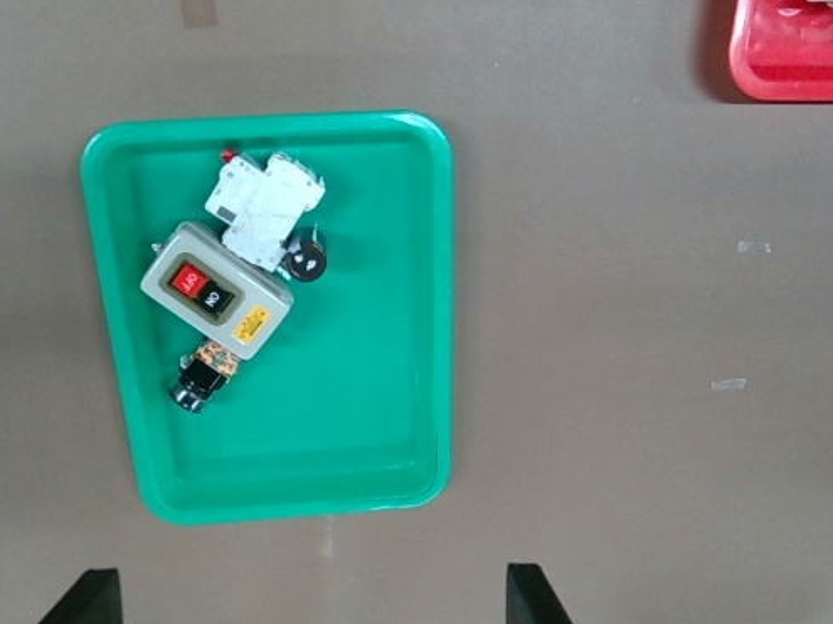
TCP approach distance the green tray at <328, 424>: 0.401 m
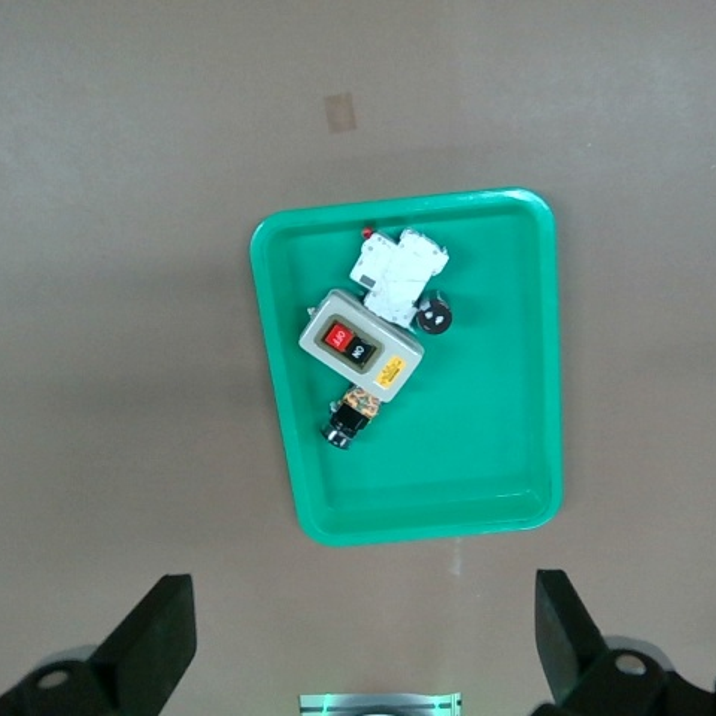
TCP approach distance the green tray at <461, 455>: 0.418 m
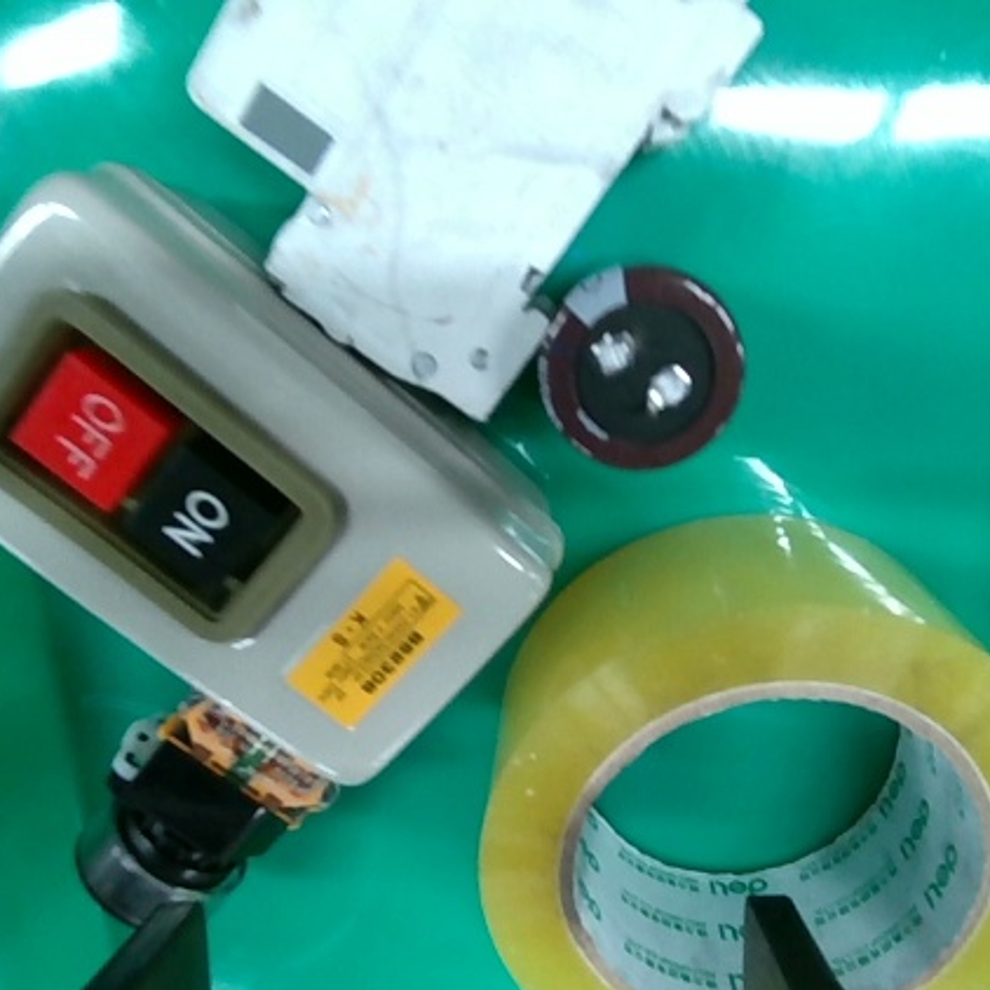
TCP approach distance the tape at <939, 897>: 0.018 m
